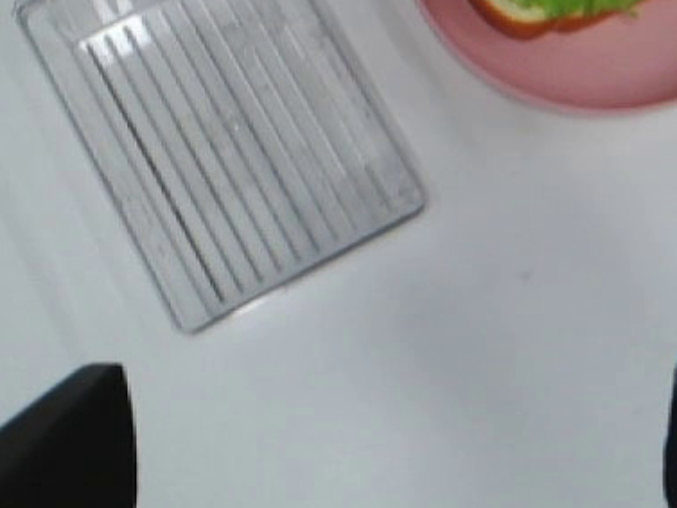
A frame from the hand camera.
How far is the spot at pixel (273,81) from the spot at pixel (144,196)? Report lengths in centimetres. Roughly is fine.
Around 9 centimetres, point to point.
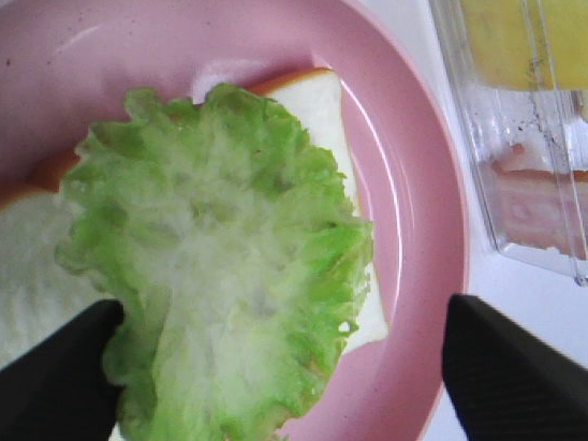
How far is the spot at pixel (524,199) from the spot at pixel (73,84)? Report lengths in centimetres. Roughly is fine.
Around 21 centimetres, point to point.
